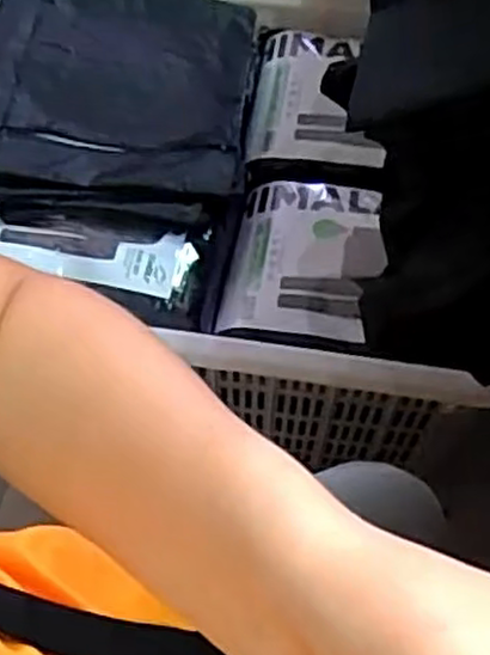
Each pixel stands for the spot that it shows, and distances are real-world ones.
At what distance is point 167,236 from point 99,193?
0.088 m

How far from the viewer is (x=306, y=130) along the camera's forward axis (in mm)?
994

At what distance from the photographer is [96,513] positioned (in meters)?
0.278

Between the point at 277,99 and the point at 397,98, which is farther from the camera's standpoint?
the point at 277,99

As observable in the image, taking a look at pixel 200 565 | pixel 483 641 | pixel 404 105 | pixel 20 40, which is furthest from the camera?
pixel 20 40

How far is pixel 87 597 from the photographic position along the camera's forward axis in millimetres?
549

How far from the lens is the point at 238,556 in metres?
0.214

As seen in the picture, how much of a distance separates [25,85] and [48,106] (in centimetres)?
5.8

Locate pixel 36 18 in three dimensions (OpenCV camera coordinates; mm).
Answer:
(-261, -386, 1010)

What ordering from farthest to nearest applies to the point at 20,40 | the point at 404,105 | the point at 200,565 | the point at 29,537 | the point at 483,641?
the point at 20,40 > the point at 29,537 > the point at 404,105 > the point at 200,565 > the point at 483,641

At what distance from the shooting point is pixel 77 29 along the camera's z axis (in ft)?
3.314

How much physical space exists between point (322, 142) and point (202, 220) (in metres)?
0.183

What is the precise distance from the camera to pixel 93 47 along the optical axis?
101.0cm

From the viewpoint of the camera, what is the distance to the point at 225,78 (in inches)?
37.80

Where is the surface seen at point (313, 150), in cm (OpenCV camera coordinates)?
(8.0, -21.0, 98.5)

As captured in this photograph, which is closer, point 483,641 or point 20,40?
point 483,641

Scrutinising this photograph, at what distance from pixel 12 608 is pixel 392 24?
1.273 feet

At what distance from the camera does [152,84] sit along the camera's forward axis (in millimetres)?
988

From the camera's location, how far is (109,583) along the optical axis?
56.0 centimetres

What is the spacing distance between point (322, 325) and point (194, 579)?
0.638 meters

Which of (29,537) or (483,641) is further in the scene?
(29,537)

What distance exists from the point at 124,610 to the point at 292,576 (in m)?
0.386

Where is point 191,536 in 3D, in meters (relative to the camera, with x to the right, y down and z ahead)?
(-0.015, 0.057, 0.231)
